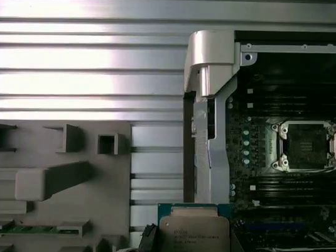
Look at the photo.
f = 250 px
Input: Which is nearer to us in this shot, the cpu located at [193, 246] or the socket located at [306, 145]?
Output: the cpu
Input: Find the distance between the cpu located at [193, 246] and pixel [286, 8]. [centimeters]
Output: 40cm
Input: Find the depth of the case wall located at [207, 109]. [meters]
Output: 0.23m
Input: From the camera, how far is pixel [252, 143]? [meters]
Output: 0.36m
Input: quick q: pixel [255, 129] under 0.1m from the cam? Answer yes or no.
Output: no
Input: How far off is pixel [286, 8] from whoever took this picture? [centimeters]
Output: 39cm
